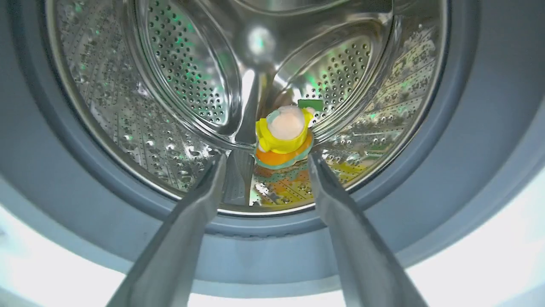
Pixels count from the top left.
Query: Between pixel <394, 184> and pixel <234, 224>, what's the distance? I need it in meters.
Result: About 0.169 m
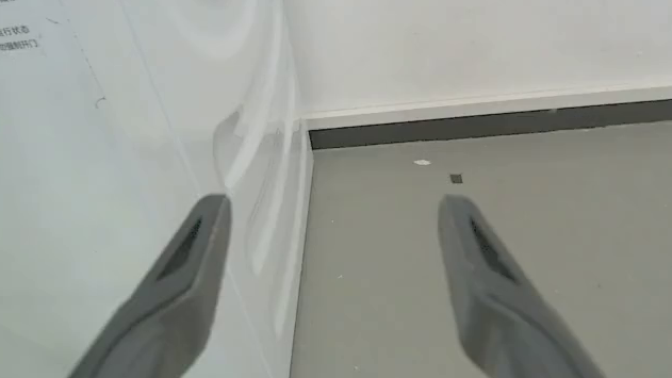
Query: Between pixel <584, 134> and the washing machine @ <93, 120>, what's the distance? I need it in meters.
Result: About 0.788 m
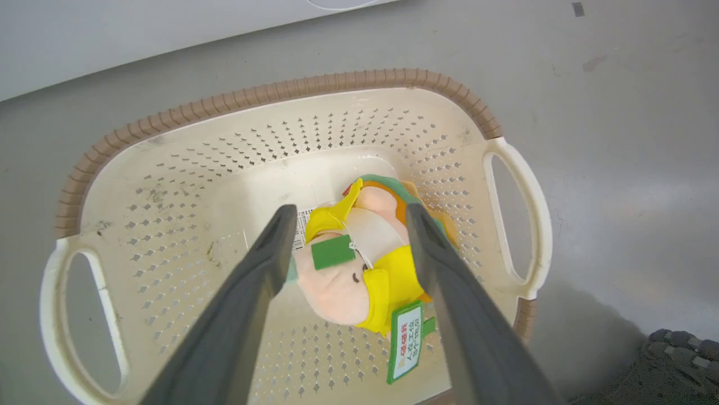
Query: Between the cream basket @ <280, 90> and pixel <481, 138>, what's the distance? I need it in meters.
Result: About 0.156 m
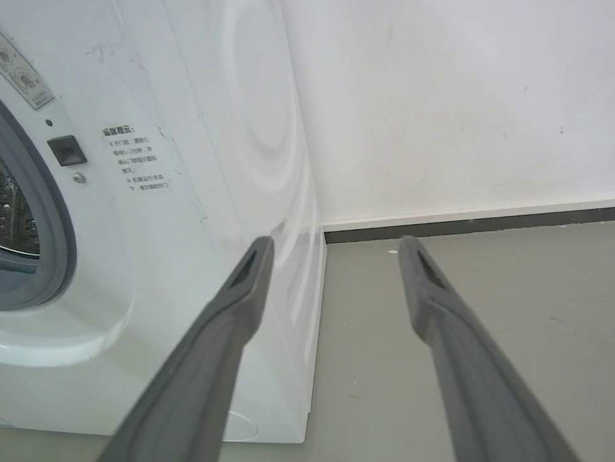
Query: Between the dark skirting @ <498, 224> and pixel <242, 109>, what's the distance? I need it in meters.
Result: About 0.731 m
